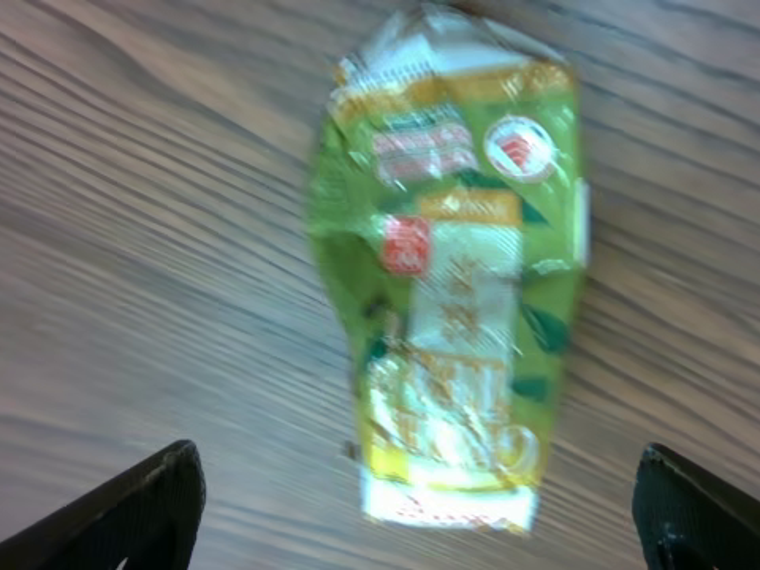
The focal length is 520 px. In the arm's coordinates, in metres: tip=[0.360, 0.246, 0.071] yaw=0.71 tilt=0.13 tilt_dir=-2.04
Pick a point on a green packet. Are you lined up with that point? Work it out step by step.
Green packet: pixel (450, 200)
Going straight down, the gripper lands at: (434, 359)
Offset right in the image ≈ 0.002 m
Offset up in the image ≈ 0.038 m
Image right, in the arm's axes = (cos(yaw), sin(yaw)) = (cos(0.71), sin(0.71)) = (0.758, 0.652)
Image up, in the arm's axes = (-sin(yaw), cos(yaw)) = (-0.652, 0.758)
Move = offset right * image right + offset up * image up = 0.002 * (0.758, 0.652) + 0.038 * (-0.652, 0.758) = (-0.023, 0.030) m
Goal = tip + move = (0.360, 0.246) + (-0.023, 0.030) = (0.337, 0.276) m
Length of the move = sqrt((-0.023)^2 + 0.030^2) = 0.038 m
Lined up (within 0.02 m)? 0.038 >= 0.02, so no
